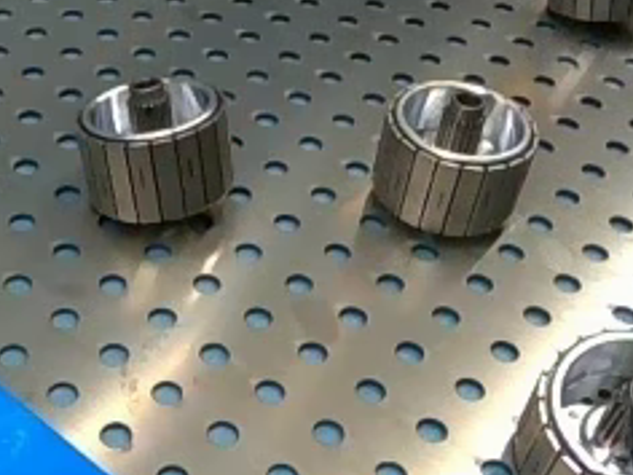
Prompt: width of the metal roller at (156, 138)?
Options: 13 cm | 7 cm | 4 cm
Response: 4 cm

